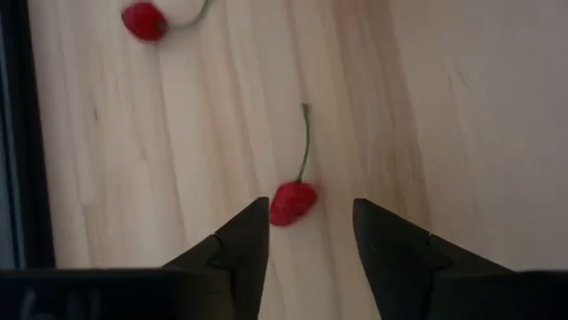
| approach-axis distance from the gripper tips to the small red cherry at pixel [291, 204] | 3 centimetres. |
